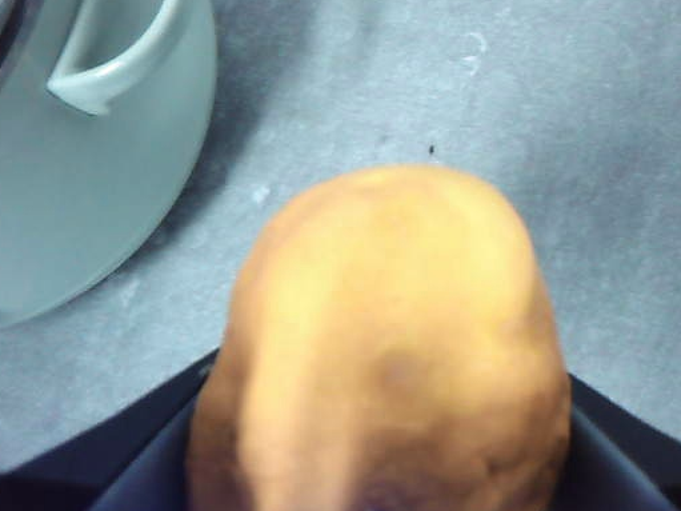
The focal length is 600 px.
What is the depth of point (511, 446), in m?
0.080
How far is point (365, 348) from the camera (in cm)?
7.9
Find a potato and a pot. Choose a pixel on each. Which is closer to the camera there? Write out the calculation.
Potato: pixel (384, 370), depth ≈ 7.8 cm
Pot: pixel (72, 183), depth ≈ 21.7 cm
Comparison: 7.8 < 21.7
Closer: potato
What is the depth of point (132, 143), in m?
0.232
